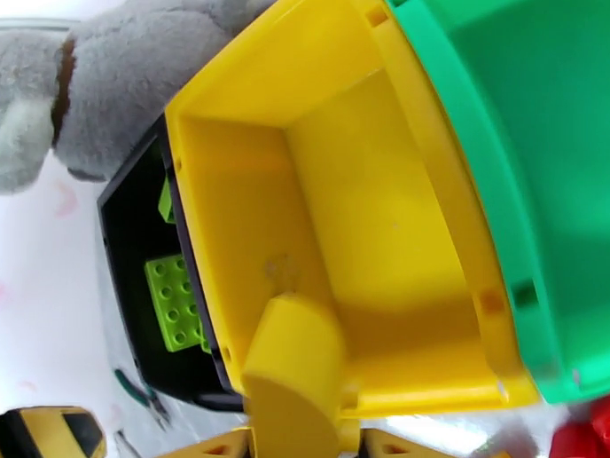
Q: To crop the yellow brick near (293, 384) out of the photo while keeping the plush husky near (116, 83), which edge should you trim from: top or bottom?
A: bottom
Q: Imagine walking toward the camera from a point far beyond both objects along its line of sight. Which would you reach first, the yellow brick near (293, 384) or the plush husky near (116, 83)?
A: the plush husky
Q: Filling the blank in 'the plush husky near (116, 83) is to the ___ of the yellow brick near (293, 384)', which word makes it true, right or left?
A: left
Q: If someone denied that the plush husky near (116, 83) is farther from the camera than the yellow brick near (293, 384), would they be wrong or right?
A: wrong
